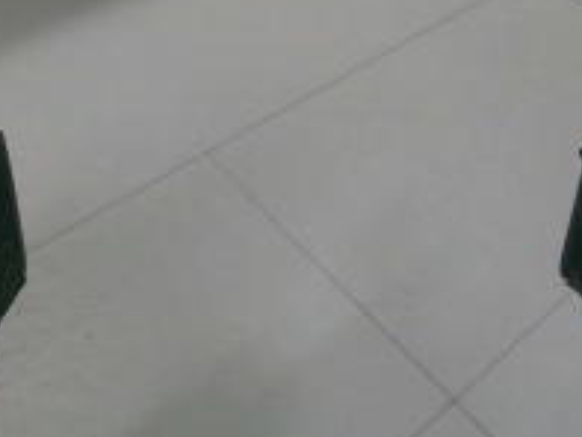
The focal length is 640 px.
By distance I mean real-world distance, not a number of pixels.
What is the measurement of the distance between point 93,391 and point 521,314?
0.103 metres

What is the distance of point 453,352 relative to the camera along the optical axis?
0.153 m

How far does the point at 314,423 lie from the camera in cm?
14.0

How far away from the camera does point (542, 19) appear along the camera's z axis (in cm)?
22.9

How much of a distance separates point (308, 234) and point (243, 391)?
0.046 m

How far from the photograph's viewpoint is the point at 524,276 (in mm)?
166

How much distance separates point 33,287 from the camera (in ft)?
0.503

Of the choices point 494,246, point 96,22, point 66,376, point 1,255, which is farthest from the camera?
point 96,22

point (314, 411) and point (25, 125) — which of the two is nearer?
point (314, 411)

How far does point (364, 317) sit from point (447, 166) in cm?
5.5

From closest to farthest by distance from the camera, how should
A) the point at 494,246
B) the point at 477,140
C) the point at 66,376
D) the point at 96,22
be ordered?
the point at 66,376, the point at 494,246, the point at 477,140, the point at 96,22

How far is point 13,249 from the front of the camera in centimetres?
9.4

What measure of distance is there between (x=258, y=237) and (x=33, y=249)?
5.8 cm

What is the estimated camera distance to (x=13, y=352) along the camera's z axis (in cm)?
14.3

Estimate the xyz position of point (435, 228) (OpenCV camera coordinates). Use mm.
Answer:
(38, 3, 173)

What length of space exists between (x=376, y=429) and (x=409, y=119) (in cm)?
9.5

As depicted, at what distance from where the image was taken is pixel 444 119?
0.196 m

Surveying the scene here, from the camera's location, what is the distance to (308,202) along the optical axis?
17.5cm

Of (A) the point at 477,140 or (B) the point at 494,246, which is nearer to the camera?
(B) the point at 494,246

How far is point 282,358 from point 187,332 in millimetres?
23

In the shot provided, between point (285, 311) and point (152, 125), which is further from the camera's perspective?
point (152, 125)

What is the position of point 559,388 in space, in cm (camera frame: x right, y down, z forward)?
(6.1, 3.9, 15.0)

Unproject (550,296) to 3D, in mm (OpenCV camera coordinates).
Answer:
(64, 20, 164)
